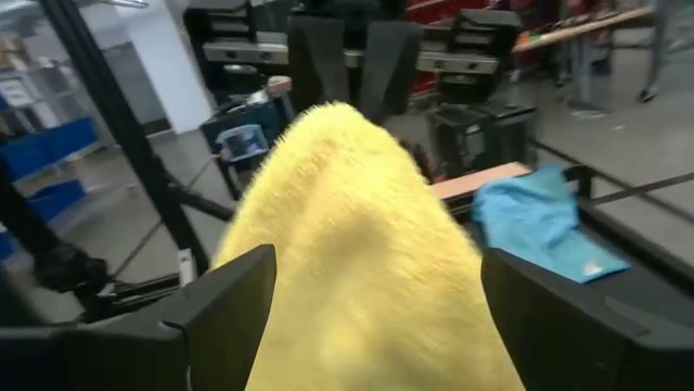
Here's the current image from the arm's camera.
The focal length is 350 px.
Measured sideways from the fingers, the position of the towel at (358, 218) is 7mm left.
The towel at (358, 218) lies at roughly 118mm from the camera.
